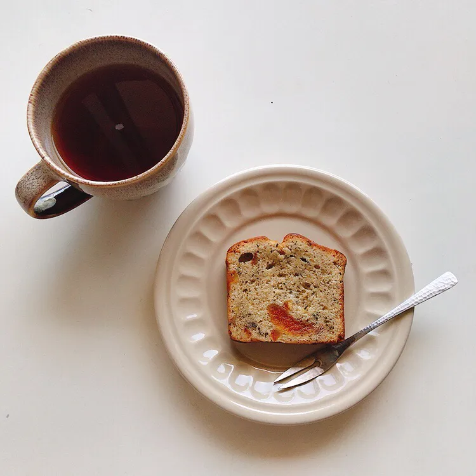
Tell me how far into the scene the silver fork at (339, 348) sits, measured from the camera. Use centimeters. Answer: 47.5 cm
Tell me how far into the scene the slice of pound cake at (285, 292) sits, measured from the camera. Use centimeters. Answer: 47.9 cm
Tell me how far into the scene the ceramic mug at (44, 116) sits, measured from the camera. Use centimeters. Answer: 44.1 cm
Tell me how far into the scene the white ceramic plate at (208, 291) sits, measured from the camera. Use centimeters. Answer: 49.0 cm
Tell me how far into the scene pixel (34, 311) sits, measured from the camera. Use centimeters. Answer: 50.0 cm
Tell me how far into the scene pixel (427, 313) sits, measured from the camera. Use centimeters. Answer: 49.5 cm
